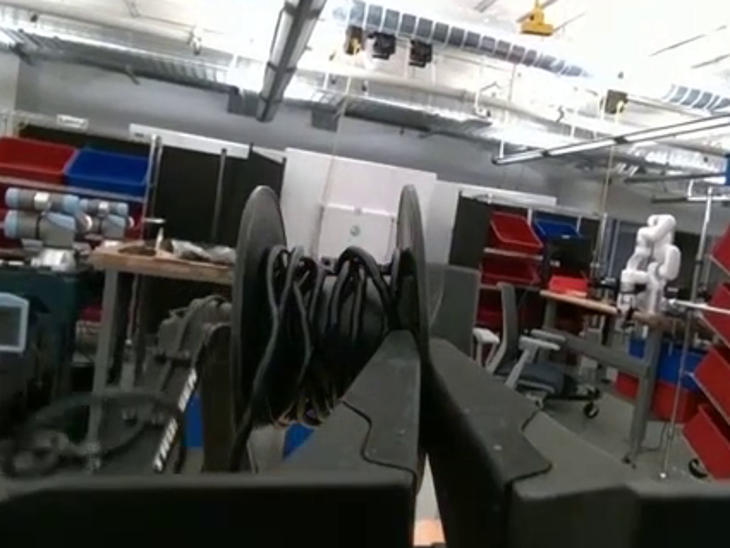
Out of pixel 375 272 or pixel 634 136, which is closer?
pixel 375 272

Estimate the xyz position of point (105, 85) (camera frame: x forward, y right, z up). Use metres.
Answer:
(5.055, -2.382, 1.737)

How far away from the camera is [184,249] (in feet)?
8.154

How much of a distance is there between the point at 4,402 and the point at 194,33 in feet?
10.843

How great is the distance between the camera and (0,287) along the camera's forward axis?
85.65 inches

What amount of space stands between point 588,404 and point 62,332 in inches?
143.57

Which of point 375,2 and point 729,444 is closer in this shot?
point 729,444

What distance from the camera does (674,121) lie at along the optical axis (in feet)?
16.986

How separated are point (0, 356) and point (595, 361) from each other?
3.315 m

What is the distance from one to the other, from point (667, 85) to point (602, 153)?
3.406 ft

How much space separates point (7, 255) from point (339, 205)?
10.077ft

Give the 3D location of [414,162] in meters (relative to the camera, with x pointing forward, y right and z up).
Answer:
(5.478, 0.494, 1.106)

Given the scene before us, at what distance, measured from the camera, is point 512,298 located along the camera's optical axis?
3.752 meters

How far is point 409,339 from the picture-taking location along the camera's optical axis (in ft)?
0.338

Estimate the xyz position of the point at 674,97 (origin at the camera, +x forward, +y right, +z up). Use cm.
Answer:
(469.6, 265.9, 152.2)

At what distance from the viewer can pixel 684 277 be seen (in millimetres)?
3276

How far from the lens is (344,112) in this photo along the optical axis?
17.390ft

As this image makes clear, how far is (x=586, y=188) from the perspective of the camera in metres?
5.828

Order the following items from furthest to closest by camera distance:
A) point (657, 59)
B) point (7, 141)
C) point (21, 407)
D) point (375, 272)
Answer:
1. point (657, 59)
2. point (7, 141)
3. point (21, 407)
4. point (375, 272)

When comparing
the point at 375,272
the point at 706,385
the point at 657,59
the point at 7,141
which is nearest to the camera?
the point at 375,272

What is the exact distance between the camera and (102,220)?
2877 mm

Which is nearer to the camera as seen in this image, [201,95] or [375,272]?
[375,272]

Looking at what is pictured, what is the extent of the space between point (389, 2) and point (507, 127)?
187.8 centimetres
